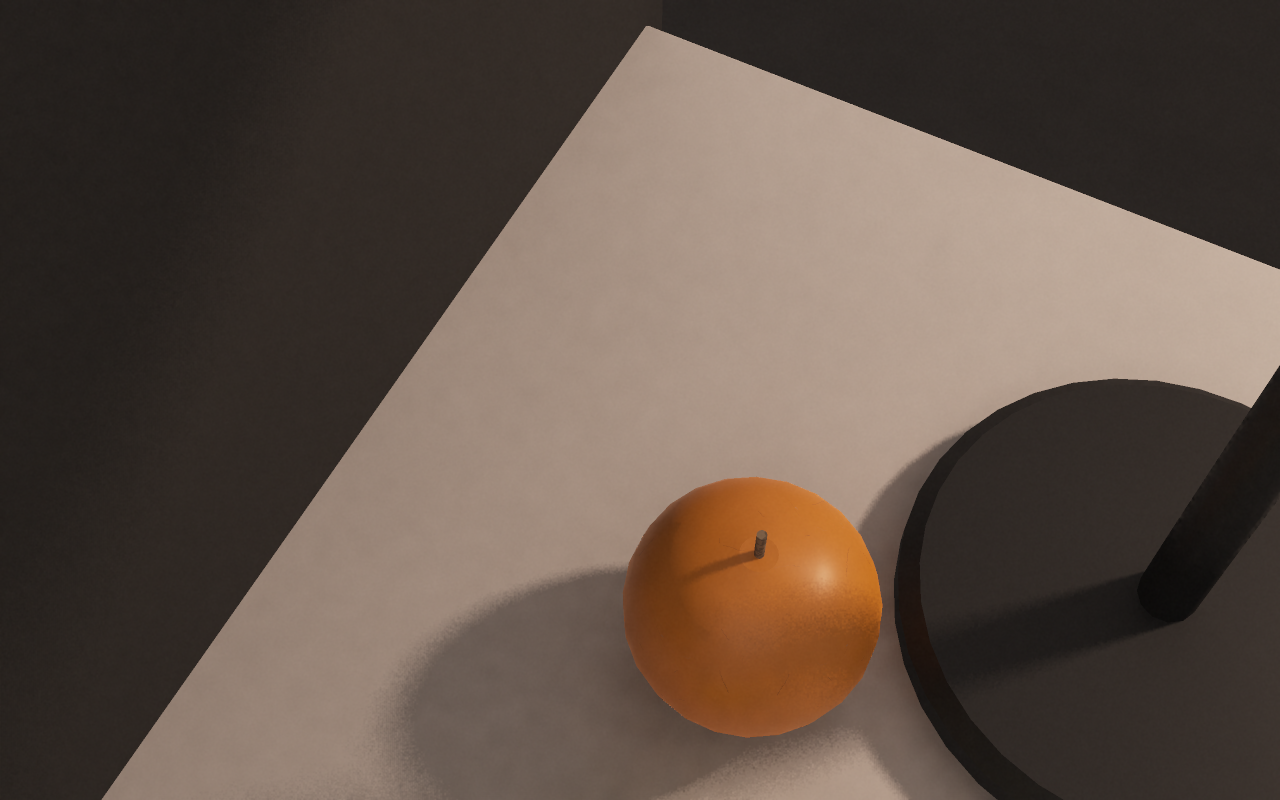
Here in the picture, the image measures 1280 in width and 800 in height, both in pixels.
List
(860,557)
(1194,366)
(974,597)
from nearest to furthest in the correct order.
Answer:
(860,557), (974,597), (1194,366)

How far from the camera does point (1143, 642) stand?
0.414 m

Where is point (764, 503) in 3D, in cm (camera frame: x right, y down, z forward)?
(3.0, 2.5, 39.0)

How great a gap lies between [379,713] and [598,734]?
58mm

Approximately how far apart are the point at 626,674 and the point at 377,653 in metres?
0.067

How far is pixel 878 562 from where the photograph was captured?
445mm

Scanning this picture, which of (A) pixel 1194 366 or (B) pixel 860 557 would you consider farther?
(A) pixel 1194 366

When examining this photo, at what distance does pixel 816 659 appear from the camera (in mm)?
378

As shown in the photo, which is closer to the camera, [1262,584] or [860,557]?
[860,557]

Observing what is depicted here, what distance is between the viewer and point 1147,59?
4.972 ft

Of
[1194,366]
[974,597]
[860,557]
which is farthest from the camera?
[1194,366]

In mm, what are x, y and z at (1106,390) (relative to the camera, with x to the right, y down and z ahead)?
(131, -3, 452)

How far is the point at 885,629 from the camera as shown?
17.11 inches

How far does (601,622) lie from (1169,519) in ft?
0.506

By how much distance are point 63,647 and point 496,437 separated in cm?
14.3

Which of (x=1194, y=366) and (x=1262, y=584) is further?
(x=1194, y=366)

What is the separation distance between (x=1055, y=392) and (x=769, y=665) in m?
0.133

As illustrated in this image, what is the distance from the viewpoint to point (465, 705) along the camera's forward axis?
42.3 centimetres

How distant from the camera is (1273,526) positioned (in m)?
0.431

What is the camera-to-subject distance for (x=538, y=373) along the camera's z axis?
47.6cm

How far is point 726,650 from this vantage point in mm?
376

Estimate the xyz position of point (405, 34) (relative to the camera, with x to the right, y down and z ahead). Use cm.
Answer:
(-5.7, -8.8, 39.1)

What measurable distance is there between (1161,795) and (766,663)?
4.13 inches
